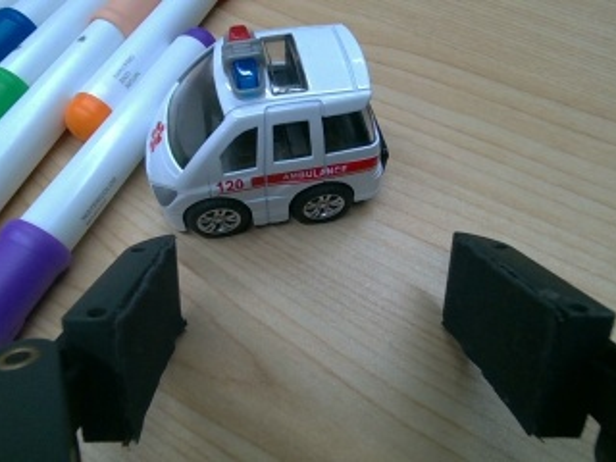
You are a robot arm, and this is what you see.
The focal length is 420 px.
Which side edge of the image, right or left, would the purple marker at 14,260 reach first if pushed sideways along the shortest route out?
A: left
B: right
A: left

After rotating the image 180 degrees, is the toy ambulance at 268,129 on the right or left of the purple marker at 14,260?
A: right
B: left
B: left

